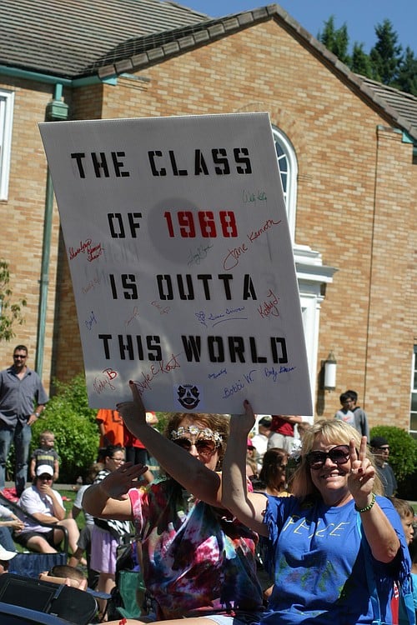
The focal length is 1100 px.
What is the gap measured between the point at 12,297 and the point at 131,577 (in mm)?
13449

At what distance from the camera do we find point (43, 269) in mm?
18922

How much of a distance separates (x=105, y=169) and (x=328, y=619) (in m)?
1.88

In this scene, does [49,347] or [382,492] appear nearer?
[382,492]

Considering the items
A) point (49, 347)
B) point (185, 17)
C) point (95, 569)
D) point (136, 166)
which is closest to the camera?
point (136, 166)

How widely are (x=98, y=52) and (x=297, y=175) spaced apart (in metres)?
4.46

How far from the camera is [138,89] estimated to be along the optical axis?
1925 centimetres

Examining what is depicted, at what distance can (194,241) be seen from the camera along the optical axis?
4160 millimetres

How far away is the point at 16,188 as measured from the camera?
742 inches

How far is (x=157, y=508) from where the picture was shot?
15.4ft

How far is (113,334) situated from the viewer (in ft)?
14.6

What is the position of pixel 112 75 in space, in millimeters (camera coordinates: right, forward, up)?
(-1657, 18906, 4080)

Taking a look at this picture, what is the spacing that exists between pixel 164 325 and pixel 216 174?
67cm

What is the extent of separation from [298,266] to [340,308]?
1.44 metres

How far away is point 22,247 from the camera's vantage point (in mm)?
18844

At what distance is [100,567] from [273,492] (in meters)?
1.78

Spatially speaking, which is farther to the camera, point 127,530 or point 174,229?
point 127,530

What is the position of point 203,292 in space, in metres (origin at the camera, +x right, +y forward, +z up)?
(-0.02, 4.19, 0.07)

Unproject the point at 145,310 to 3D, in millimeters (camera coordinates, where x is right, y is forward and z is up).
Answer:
(-249, 4355, 8)

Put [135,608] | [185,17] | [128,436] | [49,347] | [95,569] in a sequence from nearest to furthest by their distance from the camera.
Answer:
[135,608]
[95,569]
[128,436]
[49,347]
[185,17]

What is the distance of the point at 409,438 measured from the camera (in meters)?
19.7

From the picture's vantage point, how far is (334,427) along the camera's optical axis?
4250 mm

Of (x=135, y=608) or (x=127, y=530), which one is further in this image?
(x=127, y=530)
